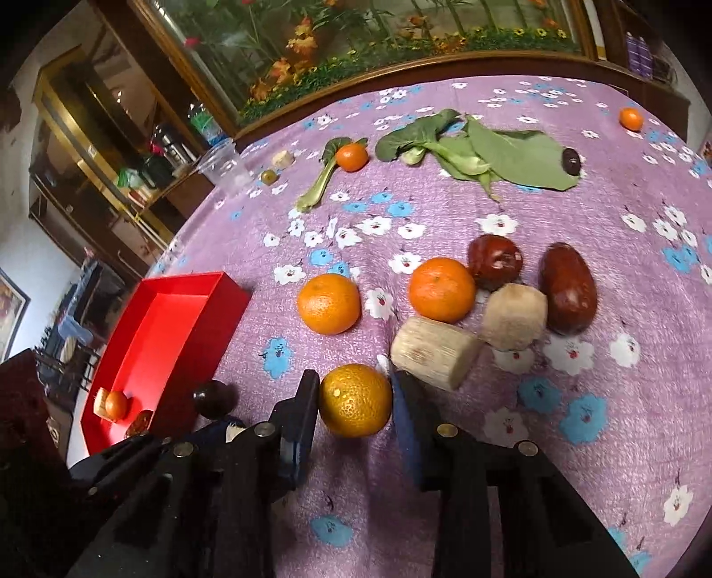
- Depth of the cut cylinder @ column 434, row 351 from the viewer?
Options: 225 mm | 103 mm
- 103 mm
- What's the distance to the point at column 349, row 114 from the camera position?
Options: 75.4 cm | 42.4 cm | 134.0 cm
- 42.4 cm
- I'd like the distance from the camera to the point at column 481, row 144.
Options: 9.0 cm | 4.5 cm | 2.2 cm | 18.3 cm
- 18.3 cm
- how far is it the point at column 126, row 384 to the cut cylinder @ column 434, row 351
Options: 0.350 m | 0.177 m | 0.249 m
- 0.350 m
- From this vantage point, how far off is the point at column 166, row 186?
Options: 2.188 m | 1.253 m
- 1.253 m
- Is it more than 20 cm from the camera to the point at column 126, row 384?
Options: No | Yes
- Yes
